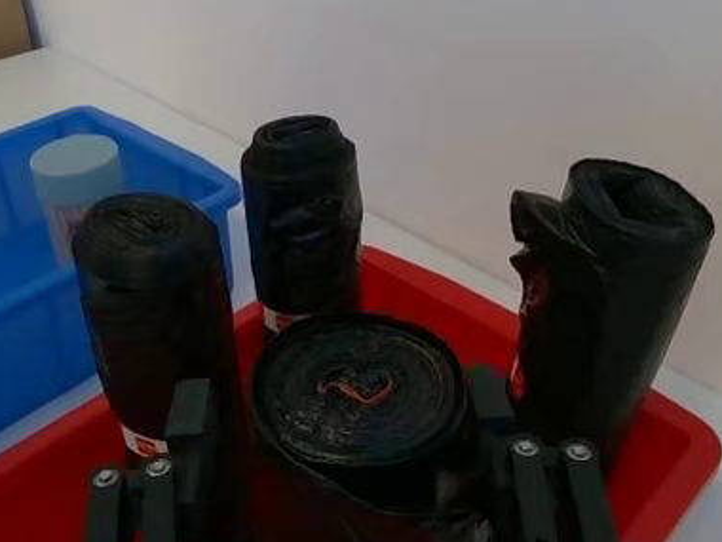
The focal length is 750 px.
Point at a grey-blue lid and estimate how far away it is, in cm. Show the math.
Pixel: (76, 170)
Endpoints: (34, 176), (120, 165)
Size in pixels = √((120 - 34)² + (176 - 165)²) = 87 px
Real size ≈ 4.8 cm
Distance from the camera = focal length × real size / size in pixels = 750 × 4.8 / 87 = 41.4 cm
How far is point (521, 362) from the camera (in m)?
0.248
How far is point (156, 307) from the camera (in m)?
0.204
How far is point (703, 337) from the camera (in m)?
0.366
